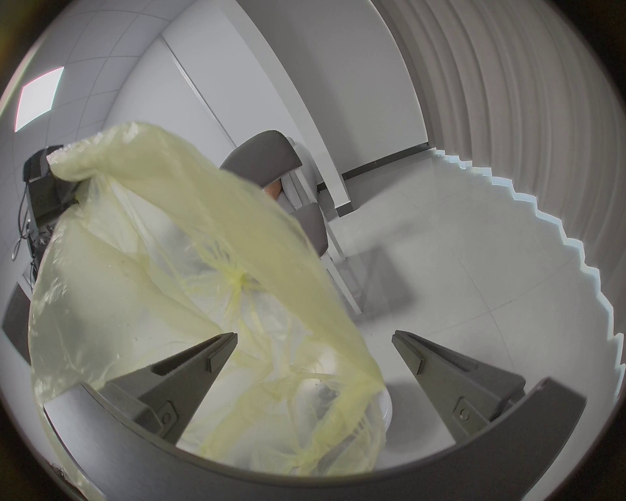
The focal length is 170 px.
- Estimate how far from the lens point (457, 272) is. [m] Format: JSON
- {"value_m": 0.615}
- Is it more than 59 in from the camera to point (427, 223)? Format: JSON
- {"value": false}
